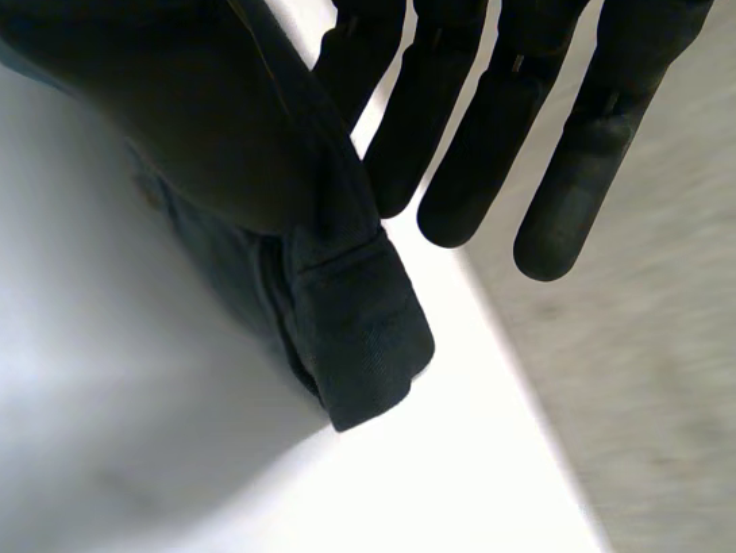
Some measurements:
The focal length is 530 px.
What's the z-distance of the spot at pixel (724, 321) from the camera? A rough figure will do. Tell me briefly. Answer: Somewhere near 21 inches.
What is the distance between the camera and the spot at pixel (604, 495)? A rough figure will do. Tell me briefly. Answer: Around 25 inches.
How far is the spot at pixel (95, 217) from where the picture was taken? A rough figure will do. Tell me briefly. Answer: Approximately 13 inches.
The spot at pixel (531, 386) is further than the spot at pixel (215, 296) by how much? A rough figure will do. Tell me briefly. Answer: Something like 13 inches.
